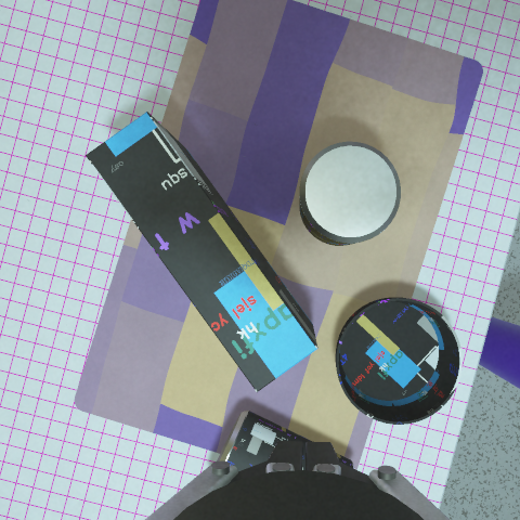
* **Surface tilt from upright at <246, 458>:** 68°
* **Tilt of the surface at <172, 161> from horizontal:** 1°
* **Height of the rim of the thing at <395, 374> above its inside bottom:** 47 mm
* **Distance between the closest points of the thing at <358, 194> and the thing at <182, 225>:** 47 mm
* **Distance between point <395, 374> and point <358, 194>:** 192 mm
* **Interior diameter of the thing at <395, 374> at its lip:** 101 mm
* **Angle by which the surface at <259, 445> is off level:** 43°
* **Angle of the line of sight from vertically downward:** 4°
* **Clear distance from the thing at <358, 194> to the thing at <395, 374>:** 52 mm
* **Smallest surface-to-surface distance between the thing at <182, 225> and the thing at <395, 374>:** 22 mm
